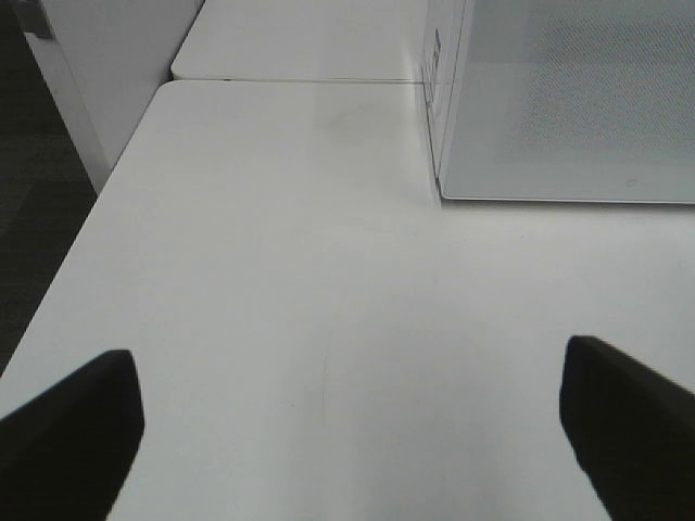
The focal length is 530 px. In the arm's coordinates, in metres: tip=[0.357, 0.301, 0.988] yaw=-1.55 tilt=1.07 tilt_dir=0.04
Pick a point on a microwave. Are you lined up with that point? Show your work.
Microwave: at (560, 100)
Going straight down, the gripper lands: below the picture
Offset right in the picture ≈ 0.176 m
Offset up in the picture ≈ 0.319 m
Picture right, in the arm's axes = (cos(yaw), sin(yaw)) = (cos(-1.55), sin(-1.55)) = (0.021, -1.000)
Picture up, in the arm's axes = (-sin(yaw), cos(yaw)) = (1.000, 0.021)
Move = offset right × picture right + offset up × picture up = 0.176 × (0.021, -1.000) + 0.319 × (1.000, 0.021) = (0.323, -0.169) m
Target = tip + move = (0.357, 0.301) + (0.323, -0.169) = (0.680, 0.132) m
Distance to move = √(0.323² + (-0.169)²) = 0.365 m
Lined up (within 0.02 m)? 0.365 ≥ 0.02, so no
